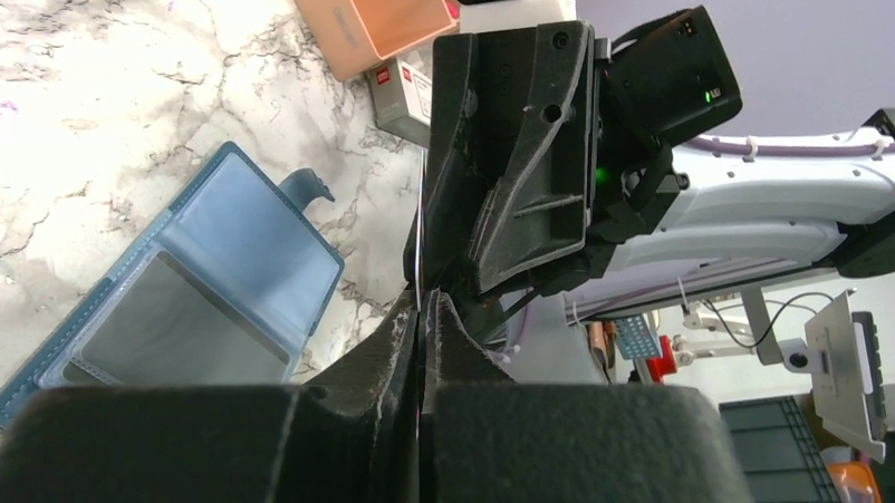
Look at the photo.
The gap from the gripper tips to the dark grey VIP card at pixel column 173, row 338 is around 12.0 centimeters.
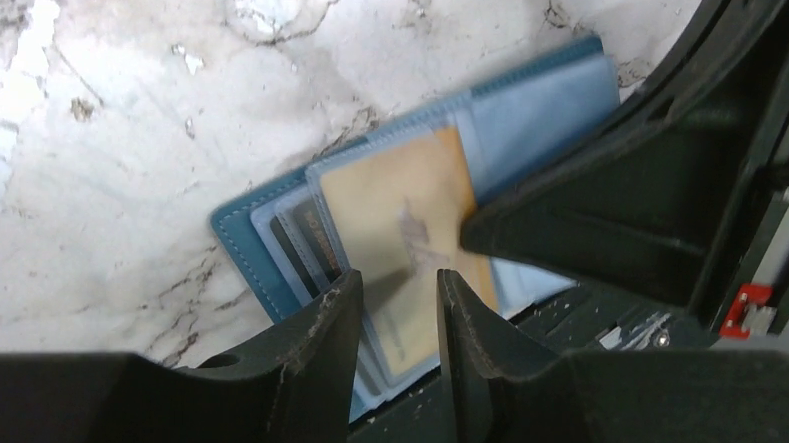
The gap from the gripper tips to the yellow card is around 2.9 centimeters.
